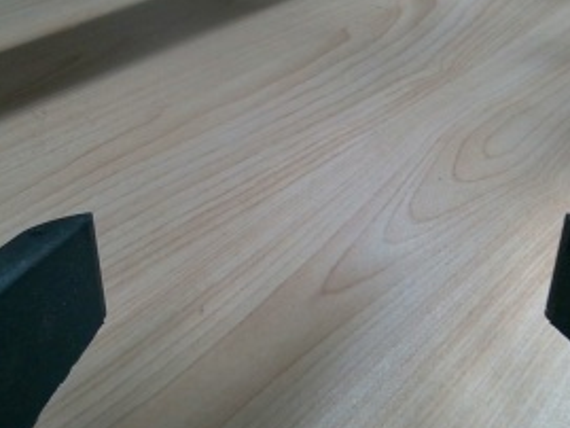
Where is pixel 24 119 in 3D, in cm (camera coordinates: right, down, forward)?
(-16.5, -6.0, 28.5)

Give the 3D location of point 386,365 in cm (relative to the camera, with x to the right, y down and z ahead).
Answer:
(3.9, 5.7, 17.6)

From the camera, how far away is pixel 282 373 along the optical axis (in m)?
0.17

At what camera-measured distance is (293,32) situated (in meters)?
0.36

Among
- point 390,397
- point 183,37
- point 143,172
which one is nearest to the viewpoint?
point 390,397

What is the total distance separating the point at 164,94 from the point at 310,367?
209 millimetres

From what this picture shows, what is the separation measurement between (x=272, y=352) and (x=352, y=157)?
0.407ft

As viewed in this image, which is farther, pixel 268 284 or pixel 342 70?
pixel 342 70

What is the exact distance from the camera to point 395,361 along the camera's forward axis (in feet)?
0.58

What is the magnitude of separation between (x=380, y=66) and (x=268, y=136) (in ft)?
0.37

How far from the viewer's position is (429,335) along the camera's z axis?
185mm

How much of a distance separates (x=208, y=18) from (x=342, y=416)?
338mm

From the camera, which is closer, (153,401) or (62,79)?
(153,401)

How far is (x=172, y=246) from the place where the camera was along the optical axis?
8.55 inches

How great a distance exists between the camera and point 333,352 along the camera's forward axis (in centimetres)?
18.1

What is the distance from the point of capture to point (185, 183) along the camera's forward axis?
9.67 inches

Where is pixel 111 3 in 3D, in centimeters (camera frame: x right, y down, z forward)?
(-15.9, -19.3, 41.3)

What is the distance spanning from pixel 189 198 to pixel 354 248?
0.09 metres

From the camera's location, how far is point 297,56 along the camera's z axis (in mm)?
337

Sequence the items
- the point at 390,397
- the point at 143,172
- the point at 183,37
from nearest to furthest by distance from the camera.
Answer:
the point at 390,397
the point at 143,172
the point at 183,37

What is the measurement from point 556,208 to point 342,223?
109 millimetres

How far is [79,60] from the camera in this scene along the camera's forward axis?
33.8 centimetres
